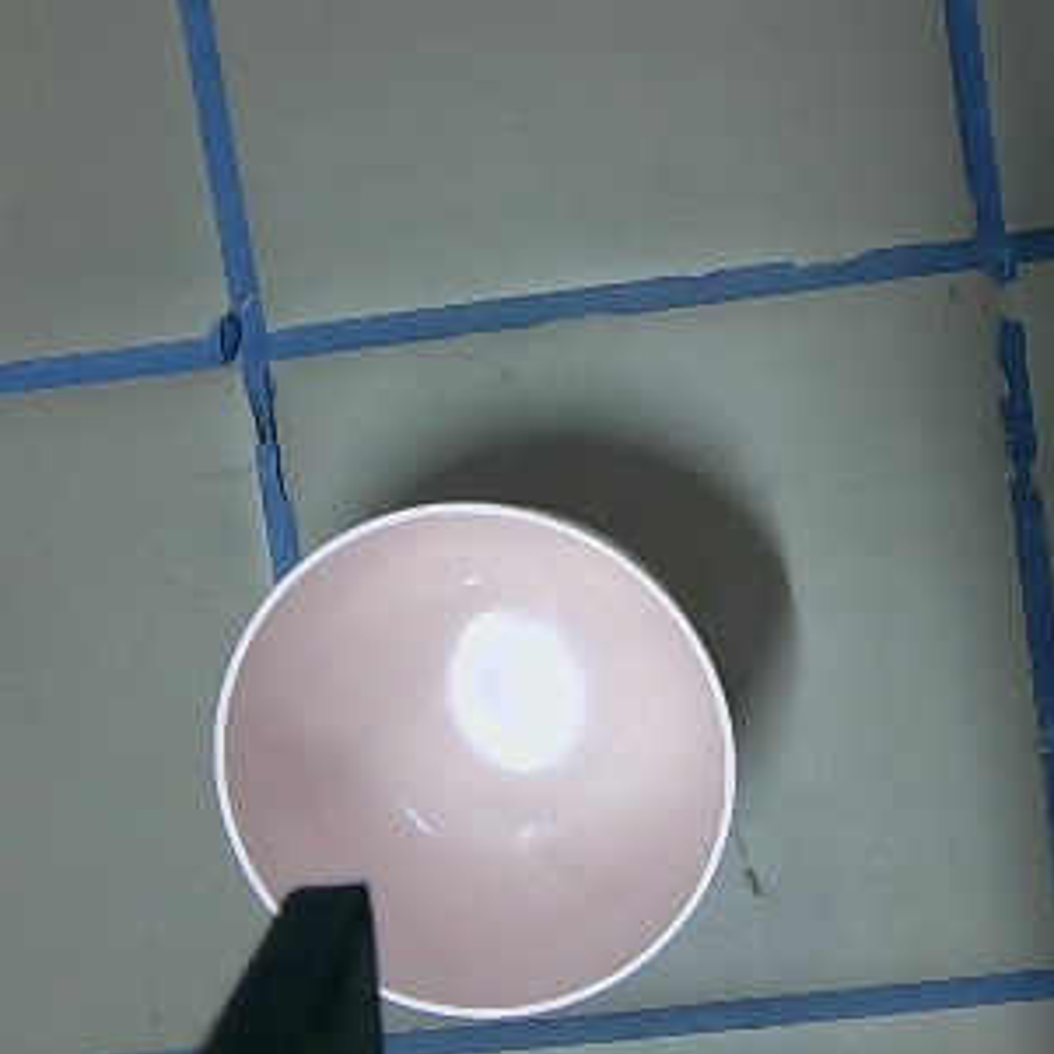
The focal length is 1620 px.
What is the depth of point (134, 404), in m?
0.530
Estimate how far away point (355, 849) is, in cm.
49.8
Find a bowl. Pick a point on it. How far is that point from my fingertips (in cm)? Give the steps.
Where the fingertips would meet: at (860, 921), depth ~ 16.0 cm
Bowl: at (470, 726), depth ~ 52.3 cm
Ahead = object depth - fingertip depth = 52.3 - 16.0 = 36.3 cm
Right of the fingertips ~ -9.7 cm
Down from the fingertips ~ 6.7 cm
Straight-line distance = sqrt(ahead**2 + right**2 + down**2) = sqrt(36.3**2 + (-9.7)**2 + 6.7**2) = 38.2 cm
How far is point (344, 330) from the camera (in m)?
0.523
